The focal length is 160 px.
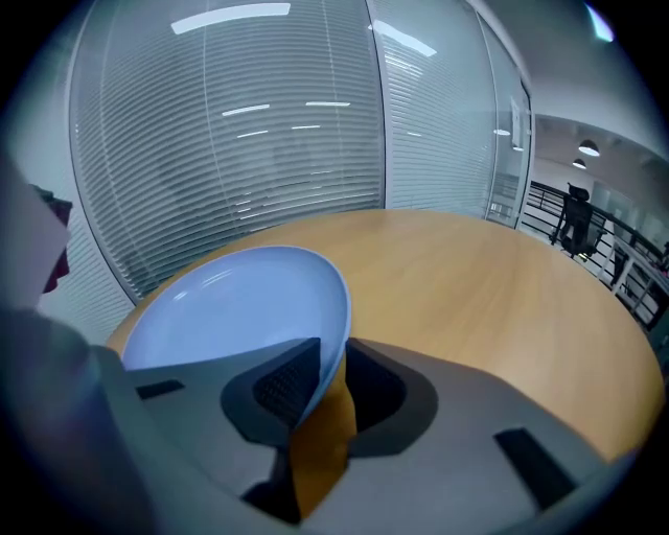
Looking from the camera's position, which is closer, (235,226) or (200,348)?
(200,348)

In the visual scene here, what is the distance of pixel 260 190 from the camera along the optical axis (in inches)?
16.96

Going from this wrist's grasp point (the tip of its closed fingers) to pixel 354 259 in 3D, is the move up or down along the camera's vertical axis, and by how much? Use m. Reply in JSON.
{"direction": "up", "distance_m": 0.057}

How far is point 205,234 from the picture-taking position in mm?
422

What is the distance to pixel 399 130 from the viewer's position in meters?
0.464

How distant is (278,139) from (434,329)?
21.67 inches

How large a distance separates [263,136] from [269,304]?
1.543ft

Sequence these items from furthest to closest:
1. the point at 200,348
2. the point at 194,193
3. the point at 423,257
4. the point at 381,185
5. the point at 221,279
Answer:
the point at 381,185 → the point at 194,193 → the point at 423,257 → the point at 221,279 → the point at 200,348

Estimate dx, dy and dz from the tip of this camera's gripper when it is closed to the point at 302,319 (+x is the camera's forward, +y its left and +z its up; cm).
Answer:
(3.6, 2.2, -0.1)

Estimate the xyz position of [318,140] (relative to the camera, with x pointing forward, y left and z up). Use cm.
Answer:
(41.6, 4.7, 37.6)

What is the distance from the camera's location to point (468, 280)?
16.9 cm

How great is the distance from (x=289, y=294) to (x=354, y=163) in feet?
1.684

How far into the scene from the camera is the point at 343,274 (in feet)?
0.700

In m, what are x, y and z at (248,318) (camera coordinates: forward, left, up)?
(0.149, 0.090, -0.059)

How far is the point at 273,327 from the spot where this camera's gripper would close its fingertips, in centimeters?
6.4

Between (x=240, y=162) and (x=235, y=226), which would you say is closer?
(x=240, y=162)

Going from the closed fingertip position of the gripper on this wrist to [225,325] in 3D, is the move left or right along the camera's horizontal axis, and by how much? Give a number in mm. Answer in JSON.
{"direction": "left", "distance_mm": 110}

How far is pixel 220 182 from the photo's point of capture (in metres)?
0.373

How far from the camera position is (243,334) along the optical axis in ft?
0.456

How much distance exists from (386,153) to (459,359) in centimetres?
61.1

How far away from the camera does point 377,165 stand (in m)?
0.519

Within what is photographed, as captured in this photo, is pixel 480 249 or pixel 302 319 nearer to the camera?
pixel 302 319

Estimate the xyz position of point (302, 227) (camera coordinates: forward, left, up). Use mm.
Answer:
(415, 83, 94)

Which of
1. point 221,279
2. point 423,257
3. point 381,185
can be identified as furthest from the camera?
point 381,185

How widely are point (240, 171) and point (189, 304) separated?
0.400 metres

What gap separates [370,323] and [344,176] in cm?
50.4

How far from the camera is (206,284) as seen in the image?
0.570ft
